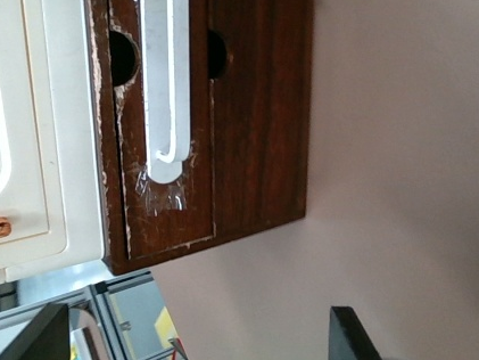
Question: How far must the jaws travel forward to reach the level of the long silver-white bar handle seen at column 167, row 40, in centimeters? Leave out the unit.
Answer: 18.1

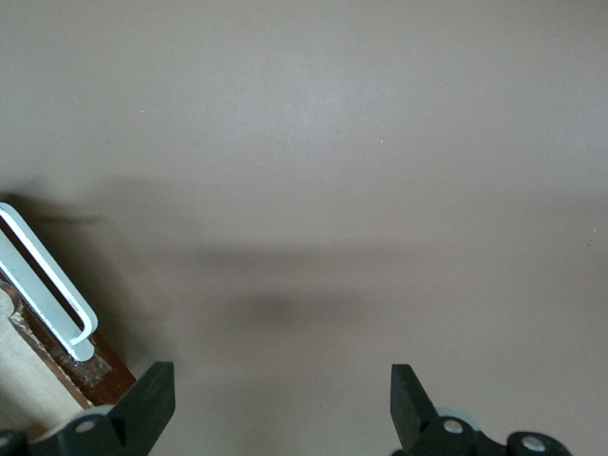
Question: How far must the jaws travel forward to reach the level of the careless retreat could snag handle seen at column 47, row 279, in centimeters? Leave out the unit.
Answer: 24.9

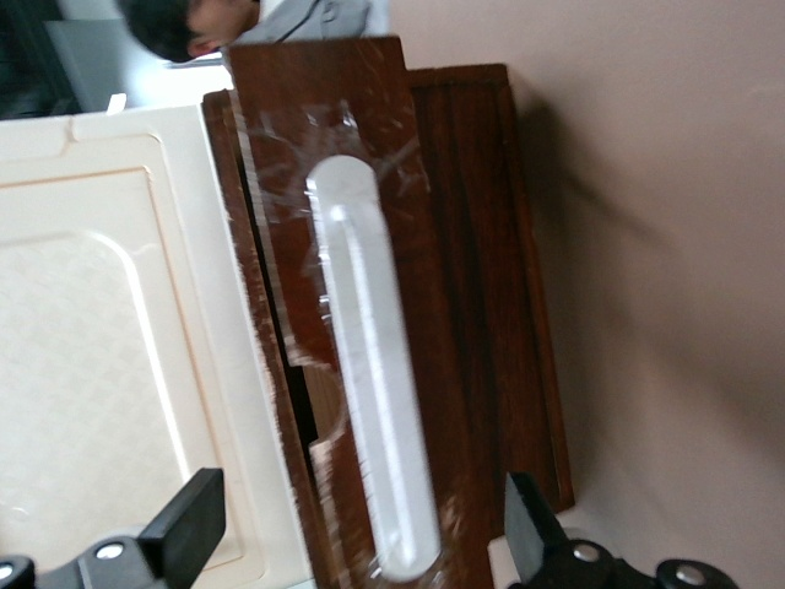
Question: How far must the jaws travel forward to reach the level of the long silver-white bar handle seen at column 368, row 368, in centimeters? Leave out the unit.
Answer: 6.5

